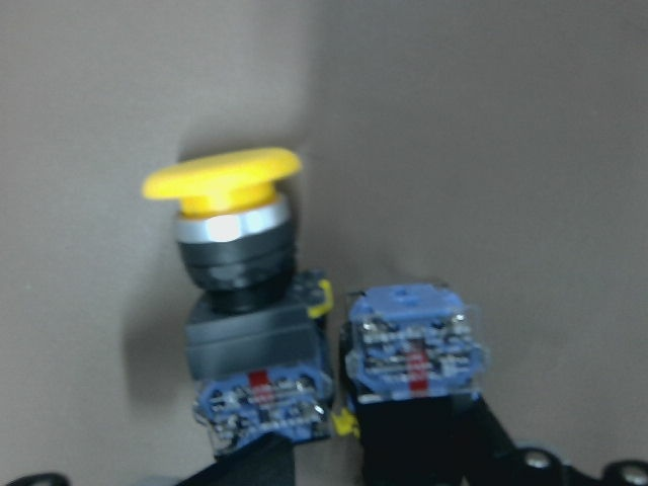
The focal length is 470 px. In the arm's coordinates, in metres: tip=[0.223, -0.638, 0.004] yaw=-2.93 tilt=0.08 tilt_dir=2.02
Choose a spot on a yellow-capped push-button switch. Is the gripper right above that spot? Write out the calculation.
Yellow-capped push-button switch: at (230, 182)
Spot straight below the gripper: (362, 412)
Gap right in the picture ≈ -0.038 m
Gap up in the picture ≈ 0.080 m
Picture right, in the arm's axes = (cos(yaw), sin(yaw)) = (cos(-2.93), sin(-2.93)) = (-0.978, -0.210)
Picture up, in the arm's axes = (-sin(yaw), cos(yaw)) = (0.210, -0.978)
Move = gap right × picture right + gap up × picture up = -0.038 × (-0.978, -0.210) + 0.080 × (0.210, -0.978) = (0.054, -0.070) m
Target = tip + move = (0.223, -0.638) + (0.054, -0.070) = (0.277, -0.708) m
Distance to move = √(0.054² + (-0.070)²) = 0.088 m
Lined up (within 0.02 m)? 0.088 ≥ 0.02, so no
